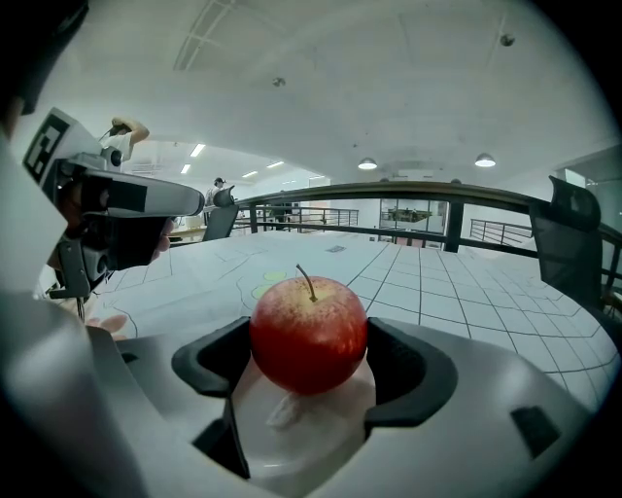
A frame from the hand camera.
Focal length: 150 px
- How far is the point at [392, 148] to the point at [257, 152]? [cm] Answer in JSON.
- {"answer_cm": 417.0}
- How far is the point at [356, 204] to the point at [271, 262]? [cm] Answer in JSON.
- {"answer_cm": 705.2}
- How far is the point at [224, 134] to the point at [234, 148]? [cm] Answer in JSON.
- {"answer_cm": 33.6}
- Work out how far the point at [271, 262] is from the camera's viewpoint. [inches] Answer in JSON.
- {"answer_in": 14.9}
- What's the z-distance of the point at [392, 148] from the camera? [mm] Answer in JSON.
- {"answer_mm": 3919}
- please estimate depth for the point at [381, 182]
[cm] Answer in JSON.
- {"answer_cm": 60.7}
